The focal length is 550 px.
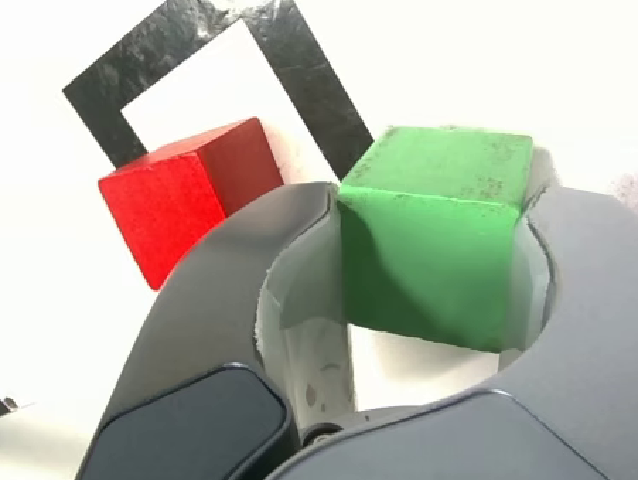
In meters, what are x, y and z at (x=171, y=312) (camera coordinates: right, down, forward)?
(-0.023, 0.011, 0.087)

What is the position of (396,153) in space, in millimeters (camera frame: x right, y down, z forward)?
(18, -20, 128)

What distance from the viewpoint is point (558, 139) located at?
0.518 feet

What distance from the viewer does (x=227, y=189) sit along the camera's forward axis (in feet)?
0.534

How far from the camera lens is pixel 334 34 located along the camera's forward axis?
167 mm

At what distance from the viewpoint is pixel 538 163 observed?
0.534ft

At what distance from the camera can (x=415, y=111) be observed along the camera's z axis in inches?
6.63

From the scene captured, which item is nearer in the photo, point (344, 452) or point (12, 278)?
point (344, 452)

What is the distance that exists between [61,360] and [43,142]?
0.378 feet

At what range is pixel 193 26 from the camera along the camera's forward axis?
18.1 cm

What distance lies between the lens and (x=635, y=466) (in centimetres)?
5.2

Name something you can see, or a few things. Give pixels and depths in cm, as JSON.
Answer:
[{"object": "red cube", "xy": [193, 196], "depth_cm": 16.0}, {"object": "green cube", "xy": [440, 232], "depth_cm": 10.9}]

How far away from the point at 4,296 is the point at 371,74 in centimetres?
21.2

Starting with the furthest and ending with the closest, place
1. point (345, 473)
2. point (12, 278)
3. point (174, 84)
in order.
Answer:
point (12, 278), point (174, 84), point (345, 473)

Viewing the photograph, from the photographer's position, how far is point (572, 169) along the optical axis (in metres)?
0.160

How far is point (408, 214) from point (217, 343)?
0.161 ft

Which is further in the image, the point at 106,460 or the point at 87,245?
the point at 87,245

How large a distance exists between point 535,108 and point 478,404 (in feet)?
0.393
